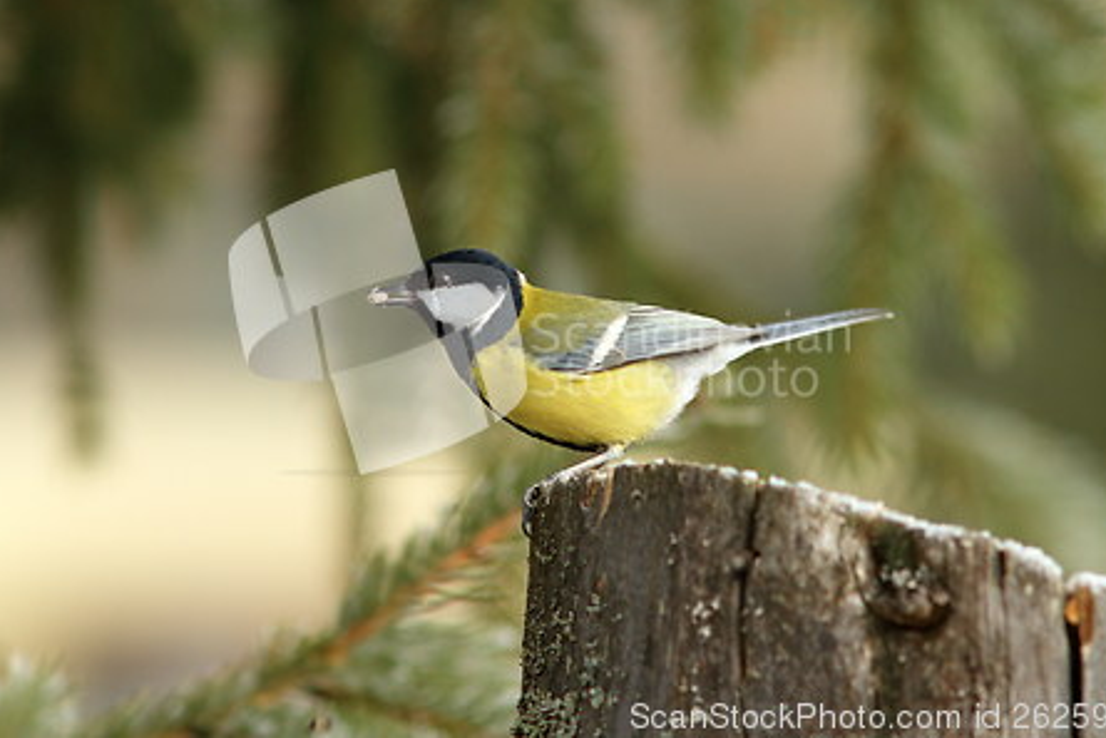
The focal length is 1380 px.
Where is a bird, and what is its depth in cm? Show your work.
Location: (577, 354)
Edge pixels: (369, 299), (891, 314)
Size in pixels = sqrt((891 - 369)^2 + (314 - 299)^2) = 522 px
True size ≈ 13.7 cm
Depth = focal length * true size / size in pixels = 1380 * 13.7 / 522 = 36.2 cm
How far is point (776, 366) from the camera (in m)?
0.426
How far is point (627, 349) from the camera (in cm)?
37.1
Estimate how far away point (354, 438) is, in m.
0.397
